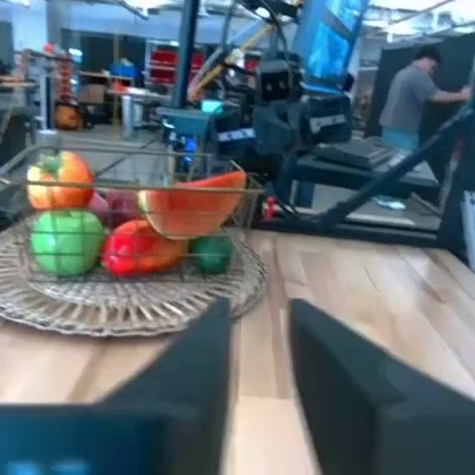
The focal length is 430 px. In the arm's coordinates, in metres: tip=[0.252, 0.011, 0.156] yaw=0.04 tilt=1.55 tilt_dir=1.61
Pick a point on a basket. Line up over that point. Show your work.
Basket: pixel (90, 242)
Spot straight below the gripper: below the picture
Gap right in the picture ≈ -0.125 m
Gap up in the picture ≈ 0.274 m
Picture right, in the arm's axes = (cos(yaw), sin(yaw)) = (cos(0.04), sin(0.04)) = (0.999, 0.040)
Picture up, in the arm's axes = (-sin(yaw), cos(yaw)) = (-0.040, 0.999)
Move = gap right * picture right + gap up * picture up = -0.125 * (0.999, 0.040) + 0.274 * (-0.040, 0.999) = (-0.136, 0.269) m
New position = tip + move = (0.252, 0.011) + (-0.136, 0.269) = (0.116, 0.280) m
Length of the move = sqrt((-0.136)^2 + 0.269^2) = 0.301 m
Lined up before the move (within 0.02 m)? 0.301 >= 0.02, so no
